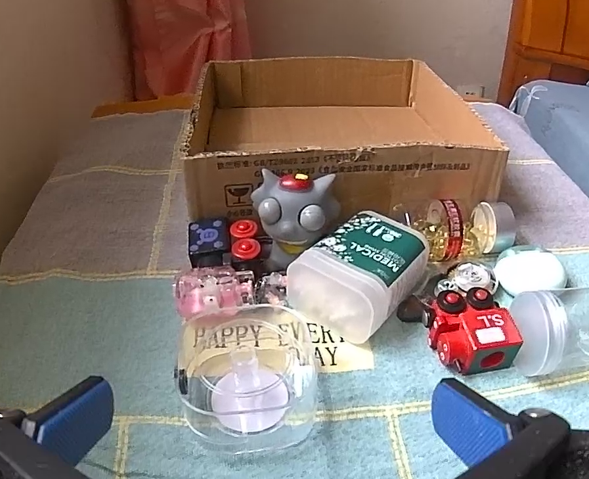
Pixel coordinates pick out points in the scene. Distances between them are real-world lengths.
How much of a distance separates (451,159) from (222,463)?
0.264 meters

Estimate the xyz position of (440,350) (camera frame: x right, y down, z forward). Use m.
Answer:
(0.090, 0.067, 0.286)

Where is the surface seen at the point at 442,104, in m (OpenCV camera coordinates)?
(0.156, -0.142, 0.488)

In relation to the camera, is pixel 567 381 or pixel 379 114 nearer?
pixel 567 381

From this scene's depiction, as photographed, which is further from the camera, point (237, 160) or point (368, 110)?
point (368, 110)

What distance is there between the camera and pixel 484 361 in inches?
10.82

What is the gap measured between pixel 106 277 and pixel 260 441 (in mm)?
179

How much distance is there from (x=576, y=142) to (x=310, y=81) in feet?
2.058

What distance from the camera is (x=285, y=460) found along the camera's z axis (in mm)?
238

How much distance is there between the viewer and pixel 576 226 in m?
0.411

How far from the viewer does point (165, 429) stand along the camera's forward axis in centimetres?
25.1

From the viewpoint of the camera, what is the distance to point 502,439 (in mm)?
96

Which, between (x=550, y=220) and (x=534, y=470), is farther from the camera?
(x=550, y=220)

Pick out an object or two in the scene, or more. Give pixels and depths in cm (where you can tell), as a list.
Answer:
- grey big-eyed toy (288, 219): 31.9 cm
- clear jar (575, 327)
- clear cup (249, 386)
- red toy train (473, 334): 27.3 cm
- green-labelled medical bottle (358, 271): 29.4 cm
- pink toy (214, 292): 30.6 cm

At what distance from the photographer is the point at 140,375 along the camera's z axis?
281 millimetres

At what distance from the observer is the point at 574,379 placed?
27.5cm

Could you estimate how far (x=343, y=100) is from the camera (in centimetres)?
56.8

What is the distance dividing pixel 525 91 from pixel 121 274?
1067mm
